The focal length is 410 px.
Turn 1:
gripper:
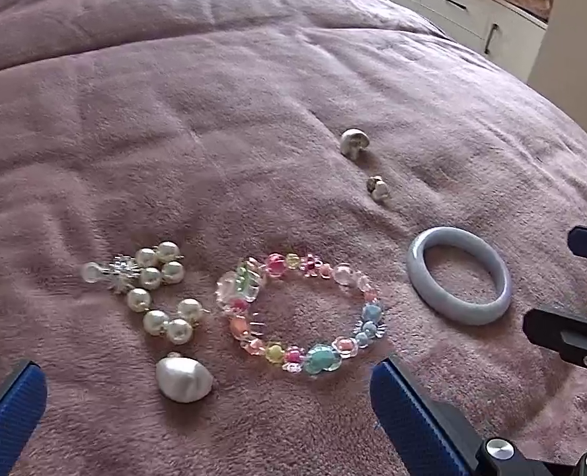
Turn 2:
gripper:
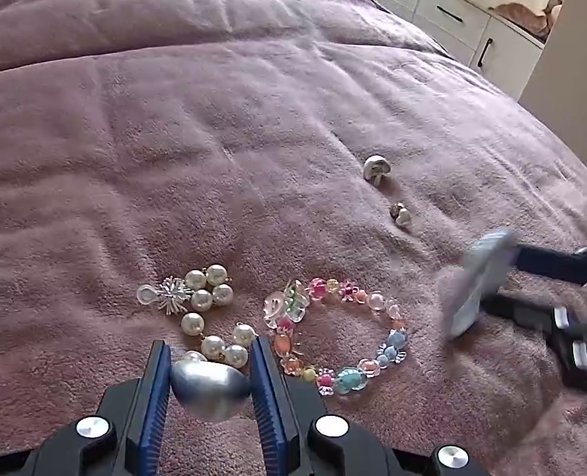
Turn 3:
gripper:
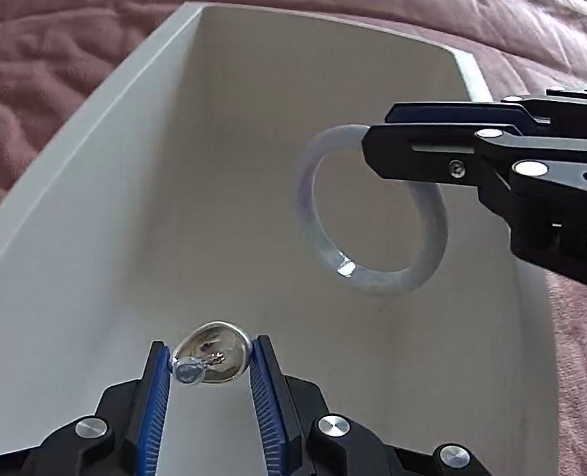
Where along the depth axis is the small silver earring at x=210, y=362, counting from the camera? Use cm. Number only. 11.3
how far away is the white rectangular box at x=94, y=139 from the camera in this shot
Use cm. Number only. 14.0
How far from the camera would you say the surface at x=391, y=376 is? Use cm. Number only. 19.6
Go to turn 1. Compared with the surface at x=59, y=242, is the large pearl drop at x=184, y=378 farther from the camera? No.
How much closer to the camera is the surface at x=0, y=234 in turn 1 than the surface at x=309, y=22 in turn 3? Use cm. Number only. 3.8
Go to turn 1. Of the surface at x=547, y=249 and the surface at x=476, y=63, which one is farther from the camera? surface at x=476, y=63
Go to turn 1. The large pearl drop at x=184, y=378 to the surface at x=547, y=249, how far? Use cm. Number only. 26.5
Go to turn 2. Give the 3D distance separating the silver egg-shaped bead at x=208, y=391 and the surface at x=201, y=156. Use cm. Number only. 21.2
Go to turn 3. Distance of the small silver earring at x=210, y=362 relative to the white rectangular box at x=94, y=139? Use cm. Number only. 9.6
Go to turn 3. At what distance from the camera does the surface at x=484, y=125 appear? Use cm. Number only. 10.4
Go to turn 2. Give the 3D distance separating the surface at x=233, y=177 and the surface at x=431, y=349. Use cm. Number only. 17.0
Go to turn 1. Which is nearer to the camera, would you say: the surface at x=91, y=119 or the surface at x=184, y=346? surface at x=184, y=346
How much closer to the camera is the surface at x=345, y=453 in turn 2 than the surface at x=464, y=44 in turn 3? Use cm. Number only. 34.4
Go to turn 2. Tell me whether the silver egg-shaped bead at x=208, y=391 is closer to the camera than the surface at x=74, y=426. No.
